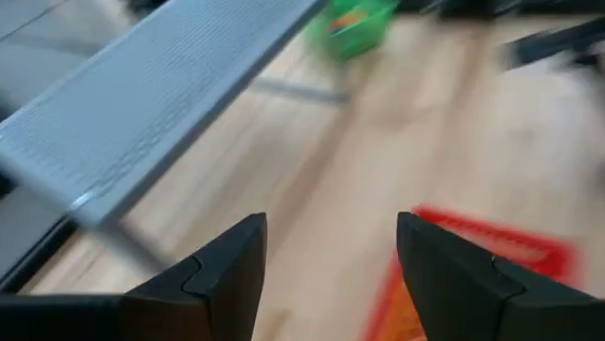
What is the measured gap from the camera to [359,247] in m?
0.339

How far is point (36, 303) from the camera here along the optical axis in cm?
3.6

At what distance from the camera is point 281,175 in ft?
1.395

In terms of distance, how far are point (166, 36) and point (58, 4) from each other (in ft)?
13.972

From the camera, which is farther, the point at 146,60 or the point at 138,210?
the point at 138,210

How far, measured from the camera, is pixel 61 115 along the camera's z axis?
0.328m

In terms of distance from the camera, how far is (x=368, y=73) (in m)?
0.513

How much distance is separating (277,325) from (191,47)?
0.937 ft

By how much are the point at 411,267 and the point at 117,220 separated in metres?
0.211

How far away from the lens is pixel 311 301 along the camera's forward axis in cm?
31.6

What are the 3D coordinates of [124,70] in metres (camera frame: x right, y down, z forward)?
(-0.187, -0.105, 0.360)

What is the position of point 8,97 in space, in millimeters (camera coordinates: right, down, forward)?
(-2413, -594, 2799)

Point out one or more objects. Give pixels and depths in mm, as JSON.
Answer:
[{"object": "tray", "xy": [536, 252], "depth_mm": 250}]

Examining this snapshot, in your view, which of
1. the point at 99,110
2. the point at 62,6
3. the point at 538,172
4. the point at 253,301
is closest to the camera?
the point at 253,301

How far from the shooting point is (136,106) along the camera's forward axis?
0.308 m

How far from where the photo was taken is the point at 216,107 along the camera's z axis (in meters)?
0.283

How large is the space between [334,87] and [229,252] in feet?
1.511

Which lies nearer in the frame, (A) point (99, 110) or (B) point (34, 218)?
(A) point (99, 110)
